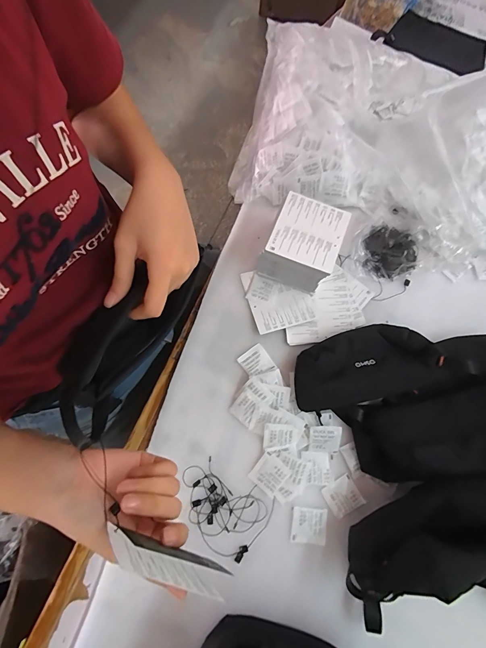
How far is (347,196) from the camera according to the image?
488 millimetres

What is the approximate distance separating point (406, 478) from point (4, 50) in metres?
0.53

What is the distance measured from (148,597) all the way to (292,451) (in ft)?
0.75

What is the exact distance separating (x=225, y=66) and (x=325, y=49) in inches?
56.01

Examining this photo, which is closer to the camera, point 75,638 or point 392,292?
point 75,638

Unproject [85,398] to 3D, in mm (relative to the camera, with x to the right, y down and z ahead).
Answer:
(-125, 59, 252)

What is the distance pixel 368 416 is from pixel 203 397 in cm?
21.5

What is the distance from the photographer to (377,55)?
54.6 centimetres

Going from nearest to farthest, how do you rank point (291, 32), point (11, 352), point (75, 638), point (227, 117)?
point (11, 352)
point (75, 638)
point (291, 32)
point (227, 117)

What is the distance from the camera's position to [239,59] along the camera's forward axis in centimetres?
163.2

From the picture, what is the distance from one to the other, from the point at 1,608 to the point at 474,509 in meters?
0.65

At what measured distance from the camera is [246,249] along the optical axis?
484mm

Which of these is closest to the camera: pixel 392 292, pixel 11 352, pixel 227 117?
pixel 11 352

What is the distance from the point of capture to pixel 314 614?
37.4 centimetres

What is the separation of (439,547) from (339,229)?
0.36 m

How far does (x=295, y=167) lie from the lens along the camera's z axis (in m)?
0.48

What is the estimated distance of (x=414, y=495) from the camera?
342 mm

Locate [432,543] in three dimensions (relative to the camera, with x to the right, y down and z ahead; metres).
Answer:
(0.180, 0.209, 0.302)

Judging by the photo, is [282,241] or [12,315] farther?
[282,241]

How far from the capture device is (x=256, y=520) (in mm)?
386

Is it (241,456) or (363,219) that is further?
(363,219)

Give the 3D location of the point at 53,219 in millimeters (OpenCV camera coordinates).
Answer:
(-142, -78, 237)

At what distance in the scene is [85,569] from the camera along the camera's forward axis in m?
0.37
